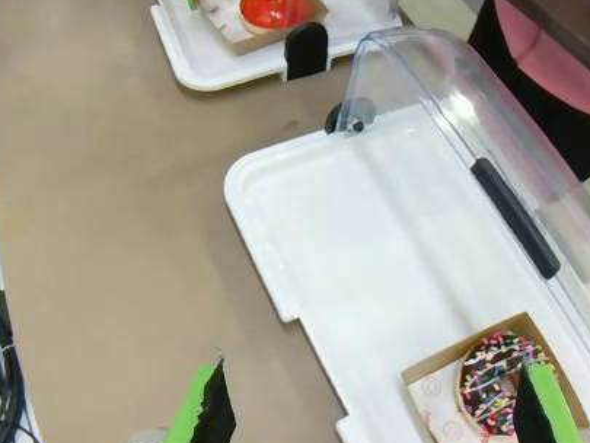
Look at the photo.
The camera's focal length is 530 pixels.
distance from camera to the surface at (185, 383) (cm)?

approx. 45.2 centimeters

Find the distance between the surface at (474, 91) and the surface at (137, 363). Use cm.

approx. 38.0 centimeters

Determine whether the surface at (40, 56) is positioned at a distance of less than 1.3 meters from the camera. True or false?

true

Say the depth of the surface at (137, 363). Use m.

approx. 0.458 meters

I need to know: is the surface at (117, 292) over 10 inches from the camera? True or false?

true

